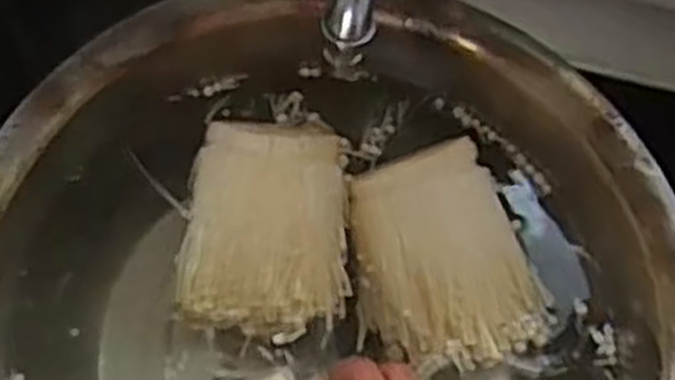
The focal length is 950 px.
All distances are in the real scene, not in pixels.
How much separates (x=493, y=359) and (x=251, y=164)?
186 millimetres

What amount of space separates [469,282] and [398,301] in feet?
0.142

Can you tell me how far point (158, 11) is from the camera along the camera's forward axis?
21.91 inches

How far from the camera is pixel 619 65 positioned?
2.048ft

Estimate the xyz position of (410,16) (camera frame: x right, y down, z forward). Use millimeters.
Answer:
(42, -102, 572)

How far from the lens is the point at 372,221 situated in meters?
0.575

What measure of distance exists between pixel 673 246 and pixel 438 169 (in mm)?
137

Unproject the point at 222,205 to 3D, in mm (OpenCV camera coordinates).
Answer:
(-69, 9, 563)

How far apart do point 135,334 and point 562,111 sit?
30.0 centimetres

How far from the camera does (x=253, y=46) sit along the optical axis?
0.630 metres

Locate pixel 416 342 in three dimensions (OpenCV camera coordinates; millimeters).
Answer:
(47, 92, 577)

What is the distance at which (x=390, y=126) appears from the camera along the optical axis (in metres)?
0.614

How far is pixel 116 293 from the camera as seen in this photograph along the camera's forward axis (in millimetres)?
609

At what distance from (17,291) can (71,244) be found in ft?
0.155

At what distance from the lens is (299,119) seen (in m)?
0.613

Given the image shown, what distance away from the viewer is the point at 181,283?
565 mm

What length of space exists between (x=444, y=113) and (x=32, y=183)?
0.266 metres

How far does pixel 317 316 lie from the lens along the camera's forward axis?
0.573 m
